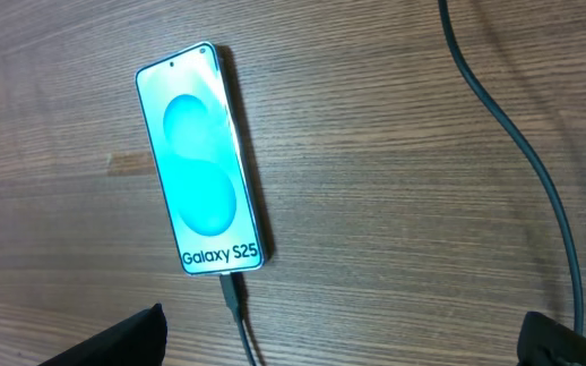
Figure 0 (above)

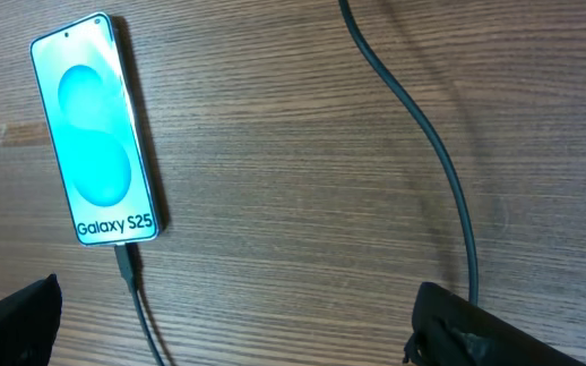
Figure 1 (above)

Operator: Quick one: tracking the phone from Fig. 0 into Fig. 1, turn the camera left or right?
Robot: left
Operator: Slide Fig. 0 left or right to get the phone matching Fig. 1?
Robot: left
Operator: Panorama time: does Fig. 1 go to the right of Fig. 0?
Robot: yes
